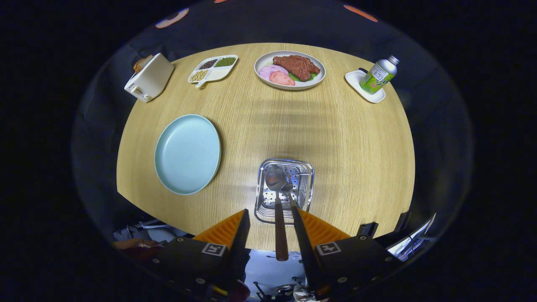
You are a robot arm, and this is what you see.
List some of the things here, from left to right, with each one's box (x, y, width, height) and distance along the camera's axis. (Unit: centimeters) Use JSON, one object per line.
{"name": "light blue plate", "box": [155, 115, 66, 80], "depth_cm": 28.4}
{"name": "white divided dish", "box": [188, 55, 50, 33], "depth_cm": 31.8}
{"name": "oval plate with food", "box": [254, 51, 72, 39], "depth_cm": 30.9}
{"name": "white divided dish", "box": [254, 51, 72, 39], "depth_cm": 31.8}
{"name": "tomato slice", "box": [269, 71, 26, 15], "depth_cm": 30.3}
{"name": "cooked meat", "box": [273, 57, 38, 24], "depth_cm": 29.3}
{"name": "small white tray", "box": [345, 70, 41, 33], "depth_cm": 30.4}

